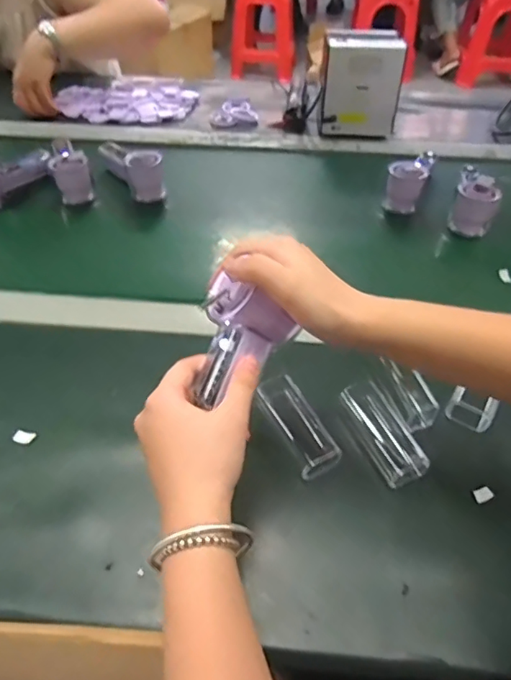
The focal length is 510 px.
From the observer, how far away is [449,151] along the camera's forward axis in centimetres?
90.3

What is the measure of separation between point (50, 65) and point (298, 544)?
902mm

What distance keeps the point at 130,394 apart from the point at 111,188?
42.6 cm

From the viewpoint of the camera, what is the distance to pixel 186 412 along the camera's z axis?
0.338 meters

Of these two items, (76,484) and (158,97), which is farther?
(158,97)

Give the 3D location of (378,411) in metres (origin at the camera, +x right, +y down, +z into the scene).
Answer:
(0.119, 0.069, 0.496)

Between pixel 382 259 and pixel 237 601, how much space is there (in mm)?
528

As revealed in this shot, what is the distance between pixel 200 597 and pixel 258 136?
816 mm

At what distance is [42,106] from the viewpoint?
0.948 meters

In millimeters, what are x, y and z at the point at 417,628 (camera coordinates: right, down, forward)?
(125, 223, 396)

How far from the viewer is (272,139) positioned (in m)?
0.913

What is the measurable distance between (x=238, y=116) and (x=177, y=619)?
0.900 meters

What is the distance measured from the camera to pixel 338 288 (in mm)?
360

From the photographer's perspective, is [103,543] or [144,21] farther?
[144,21]

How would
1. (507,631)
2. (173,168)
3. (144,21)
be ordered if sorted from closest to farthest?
1. (507,631)
2. (173,168)
3. (144,21)

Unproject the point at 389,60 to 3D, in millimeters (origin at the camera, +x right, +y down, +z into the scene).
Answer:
(213, -447, 819)

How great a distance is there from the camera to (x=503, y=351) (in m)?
0.337

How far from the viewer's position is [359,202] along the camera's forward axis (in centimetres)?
75.9

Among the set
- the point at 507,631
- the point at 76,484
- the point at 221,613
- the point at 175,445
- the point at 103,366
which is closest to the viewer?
the point at 221,613

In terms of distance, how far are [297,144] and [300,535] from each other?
687 millimetres

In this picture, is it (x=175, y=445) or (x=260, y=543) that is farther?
(x=260, y=543)

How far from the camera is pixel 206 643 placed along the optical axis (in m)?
0.261

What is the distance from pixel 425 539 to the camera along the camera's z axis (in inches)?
17.06
